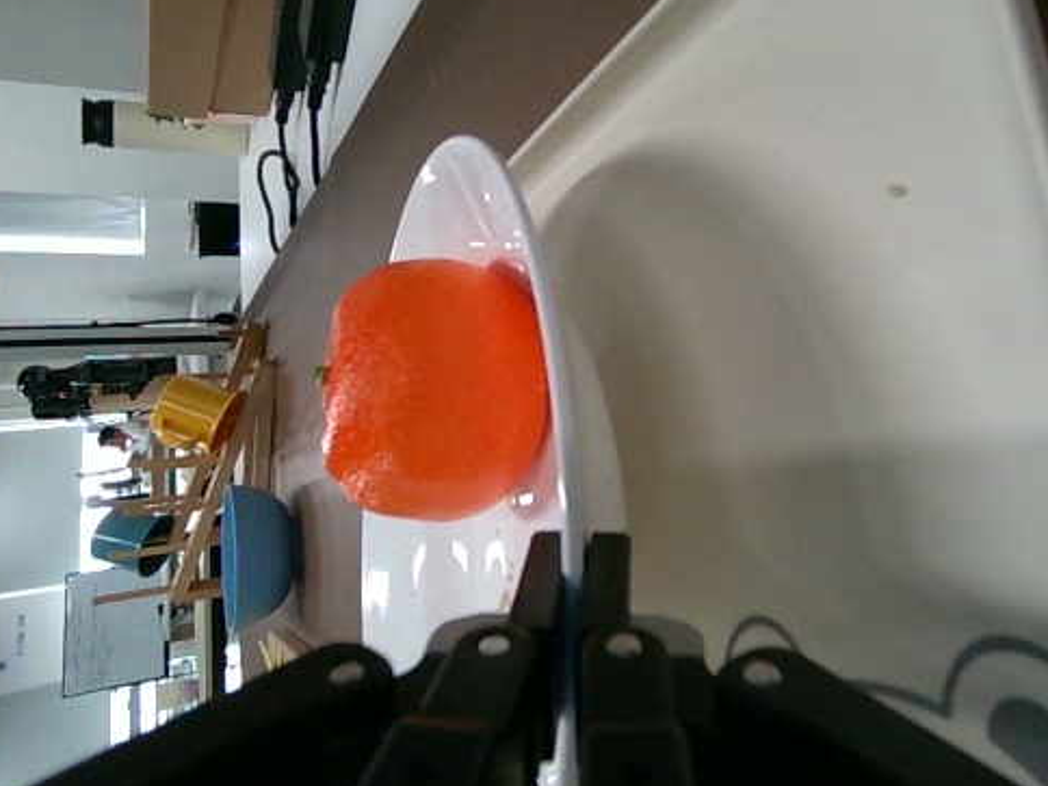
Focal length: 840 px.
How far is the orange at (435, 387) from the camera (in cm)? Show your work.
Actual span ≈ 6.6 cm
Edge pixels: (435, 260), (435, 518)
Span in the image = 518 - 260 = 258 px
Distance = focal length · actual span / span in the image = 840 · 6.6 / 258 = 21.5 cm
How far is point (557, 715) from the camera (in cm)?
13.3
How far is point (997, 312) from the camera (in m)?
0.144
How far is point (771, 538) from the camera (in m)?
0.194
